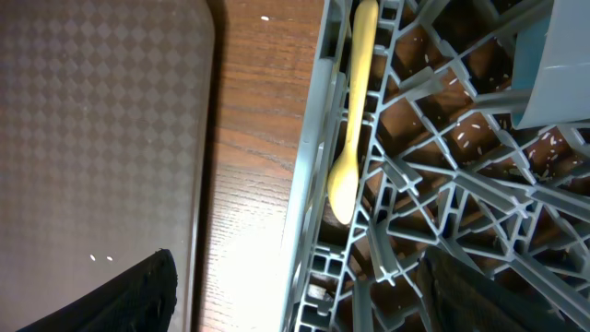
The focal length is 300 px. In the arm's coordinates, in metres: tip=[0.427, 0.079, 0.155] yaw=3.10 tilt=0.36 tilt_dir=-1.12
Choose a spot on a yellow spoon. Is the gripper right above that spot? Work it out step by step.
Yellow spoon: pixel (343, 179)
Where the gripper would land: (320, 199)
Error right in the picture ≈ 0.014 m
Error up in the picture ≈ 0.011 m
Picture right, in the arm's axes = (cos(yaw), sin(yaw)) = (cos(3.10), sin(3.10)) = (-0.999, 0.042)
Picture up, in the arm's axes = (-sin(yaw), cos(yaw)) = (-0.042, -0.999)
Move = error right × picture right + error up × picture up = 0.014 × (-0.999, 0.042) + 0.011 × (-0.042, -0.999) = (-0.014, -0.010) m
Goal = tip + move = (0.427, 0.079) + (-0.014, -0.010) = (0.413, 0.069) m
Length of the move = √((-0.014)² + (-0.010)²) = 0.017 m
Lined up (within 0.02 m)? 0.017 < 0.02, so yes
